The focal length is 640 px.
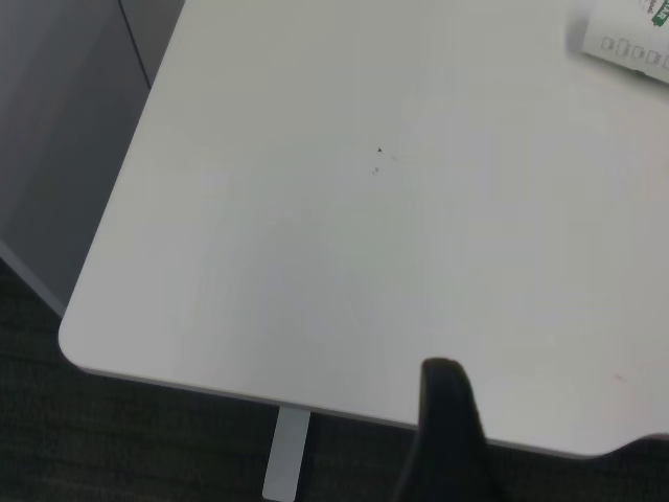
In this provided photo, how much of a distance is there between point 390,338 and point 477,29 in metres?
0.330

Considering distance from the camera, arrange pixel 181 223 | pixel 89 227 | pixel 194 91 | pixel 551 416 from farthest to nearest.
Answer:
pixel 89 227 → pixel 194 91 → pixel 181 223 → pixel 551 416

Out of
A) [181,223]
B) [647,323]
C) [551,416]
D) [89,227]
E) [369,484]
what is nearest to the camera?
[551,416]

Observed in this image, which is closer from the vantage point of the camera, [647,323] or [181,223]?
[647,323]

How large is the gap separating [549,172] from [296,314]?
25.3 cm

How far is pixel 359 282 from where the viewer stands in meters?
0.513

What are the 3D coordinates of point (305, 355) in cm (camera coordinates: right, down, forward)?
(-2.7, 7.3, 48.6)

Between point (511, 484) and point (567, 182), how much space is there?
0.887 metres

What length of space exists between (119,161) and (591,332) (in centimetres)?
84.4

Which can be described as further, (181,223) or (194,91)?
(194,91)

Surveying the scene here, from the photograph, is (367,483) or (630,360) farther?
(367,483)

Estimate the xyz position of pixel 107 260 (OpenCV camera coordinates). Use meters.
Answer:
(-0.190, 0.002, 0.522)

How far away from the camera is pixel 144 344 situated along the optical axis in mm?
491

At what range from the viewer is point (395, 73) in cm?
60.7

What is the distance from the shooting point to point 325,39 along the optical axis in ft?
2.051

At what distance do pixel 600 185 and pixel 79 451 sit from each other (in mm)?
1180

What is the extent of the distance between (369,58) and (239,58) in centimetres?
12.4

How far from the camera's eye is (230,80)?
603mm

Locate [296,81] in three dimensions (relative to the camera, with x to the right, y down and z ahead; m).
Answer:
(-0.043, -0.167, 0.603)

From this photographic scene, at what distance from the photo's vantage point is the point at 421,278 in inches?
20.25

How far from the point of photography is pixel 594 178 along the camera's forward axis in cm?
55.6

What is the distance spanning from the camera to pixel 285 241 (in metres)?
0.530

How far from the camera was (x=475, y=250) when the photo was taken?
525 mm
